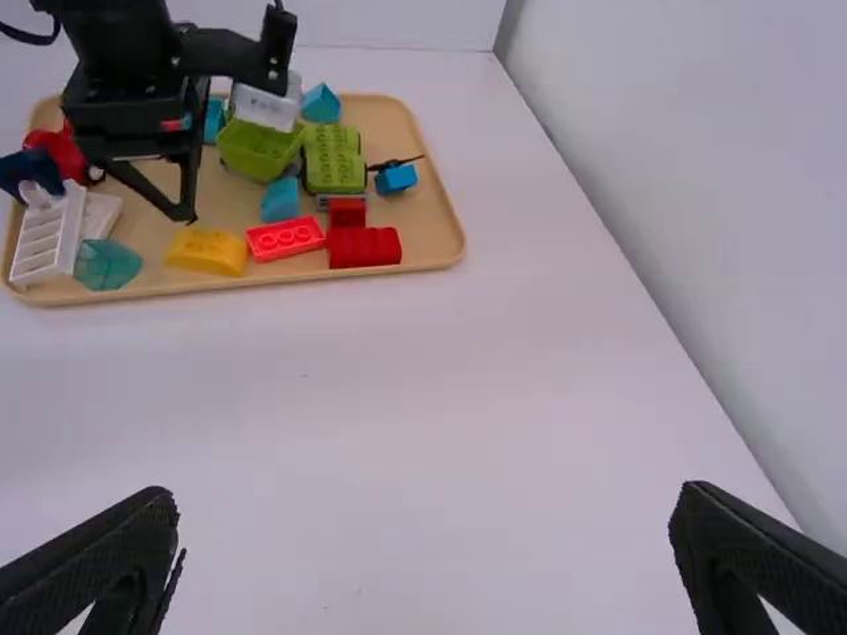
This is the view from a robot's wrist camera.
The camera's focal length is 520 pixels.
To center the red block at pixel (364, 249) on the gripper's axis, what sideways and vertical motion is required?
left 55 millimeters and down 67 millimeters

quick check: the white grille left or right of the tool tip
left

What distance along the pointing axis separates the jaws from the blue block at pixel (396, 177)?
443 millimeters

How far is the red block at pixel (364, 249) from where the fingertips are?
376 millimeters

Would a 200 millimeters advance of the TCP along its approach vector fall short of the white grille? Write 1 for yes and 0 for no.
1

